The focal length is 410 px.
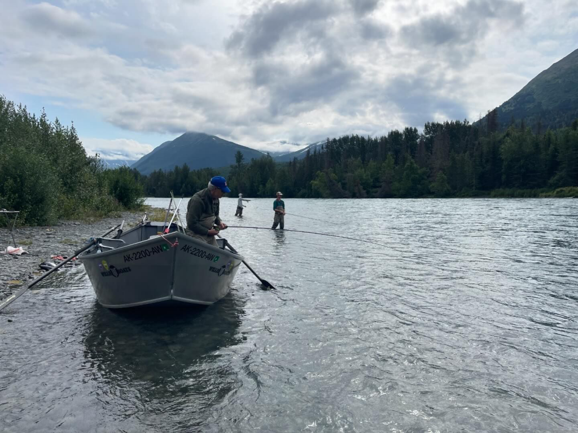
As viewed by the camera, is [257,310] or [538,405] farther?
[257,310]

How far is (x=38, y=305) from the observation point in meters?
10.7

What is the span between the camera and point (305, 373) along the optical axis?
693cm

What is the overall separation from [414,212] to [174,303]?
49462 mm

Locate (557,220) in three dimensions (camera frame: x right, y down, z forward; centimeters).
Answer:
(2360, 32, 3572)

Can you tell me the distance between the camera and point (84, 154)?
41.7m

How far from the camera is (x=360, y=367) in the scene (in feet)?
23.4

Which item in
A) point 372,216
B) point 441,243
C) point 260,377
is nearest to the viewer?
point 260,377

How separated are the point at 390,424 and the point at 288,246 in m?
17.5

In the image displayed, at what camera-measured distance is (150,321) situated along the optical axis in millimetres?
9523

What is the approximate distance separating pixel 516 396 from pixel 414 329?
293 cm

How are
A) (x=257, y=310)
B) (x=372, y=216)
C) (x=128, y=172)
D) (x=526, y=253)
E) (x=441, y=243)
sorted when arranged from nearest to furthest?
(x=257, y=310)
(x=526, y=253)
(x=441, y=243)
(x=372, y=216)
(x=128, y=172)

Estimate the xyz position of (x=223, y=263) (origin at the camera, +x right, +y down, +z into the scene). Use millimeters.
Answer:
(-1639, 1175, 10125)

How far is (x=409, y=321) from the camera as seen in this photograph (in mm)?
9523

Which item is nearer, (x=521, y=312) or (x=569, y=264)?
(x=521, y=312)

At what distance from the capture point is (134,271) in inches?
348

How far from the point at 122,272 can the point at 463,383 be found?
7115mm

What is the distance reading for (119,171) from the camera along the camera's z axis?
5834cm

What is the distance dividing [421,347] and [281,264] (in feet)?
32.4

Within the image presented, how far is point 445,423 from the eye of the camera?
5.44m

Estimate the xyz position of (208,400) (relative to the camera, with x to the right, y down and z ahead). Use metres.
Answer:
(-1.19, 2.73, 6.01)

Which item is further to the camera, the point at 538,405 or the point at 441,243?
the point at 441,243

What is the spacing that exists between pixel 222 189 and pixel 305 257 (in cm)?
899
